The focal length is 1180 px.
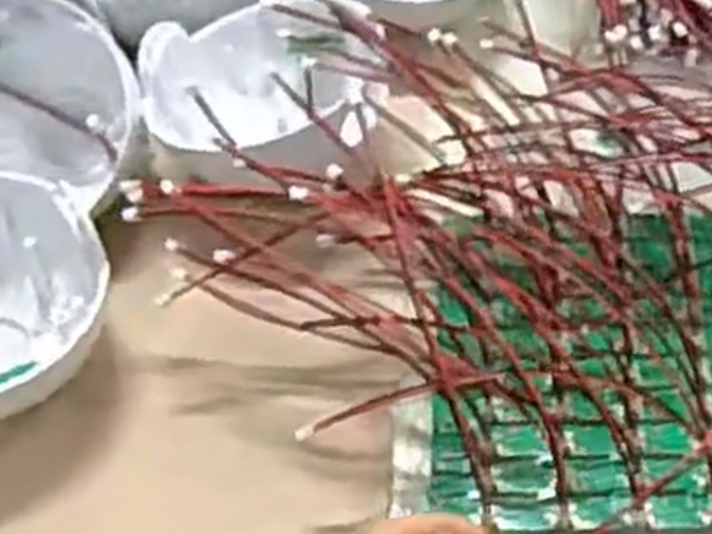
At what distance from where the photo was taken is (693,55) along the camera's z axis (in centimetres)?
59.2

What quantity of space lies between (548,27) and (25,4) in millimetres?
270

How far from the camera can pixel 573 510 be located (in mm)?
458

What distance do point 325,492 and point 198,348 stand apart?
11.0 centimetres

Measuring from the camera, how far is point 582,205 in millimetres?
497

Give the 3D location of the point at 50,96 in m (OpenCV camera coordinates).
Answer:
(-0.149, -0.084, 0.600)

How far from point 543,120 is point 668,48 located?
0.133m

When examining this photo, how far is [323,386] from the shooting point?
0.504 meters

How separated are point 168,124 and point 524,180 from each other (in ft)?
0.563

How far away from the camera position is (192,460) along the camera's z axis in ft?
1.634

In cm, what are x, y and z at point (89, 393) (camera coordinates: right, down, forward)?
(-11.5, 5.5, 52.7)

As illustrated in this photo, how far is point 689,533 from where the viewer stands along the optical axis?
447 millimetres

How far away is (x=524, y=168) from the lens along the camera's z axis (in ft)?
1.631

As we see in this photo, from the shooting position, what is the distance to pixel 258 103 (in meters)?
0.617

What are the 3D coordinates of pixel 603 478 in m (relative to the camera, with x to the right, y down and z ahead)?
(0.101, 0.086, 0.471)

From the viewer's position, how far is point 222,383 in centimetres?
51.8
